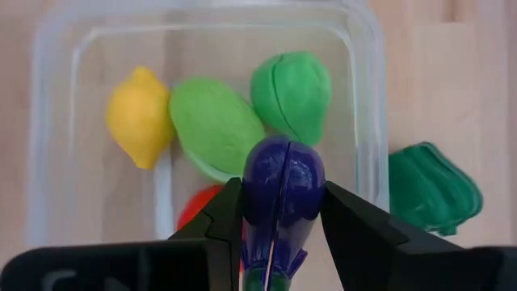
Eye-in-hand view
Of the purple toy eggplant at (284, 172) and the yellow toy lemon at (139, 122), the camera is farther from the yellow toy lemon.
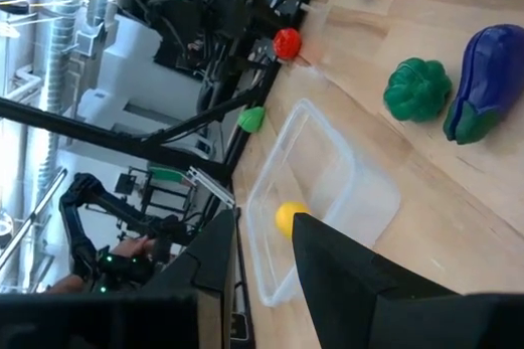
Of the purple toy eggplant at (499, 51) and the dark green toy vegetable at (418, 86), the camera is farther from the dark green toy vegetable.
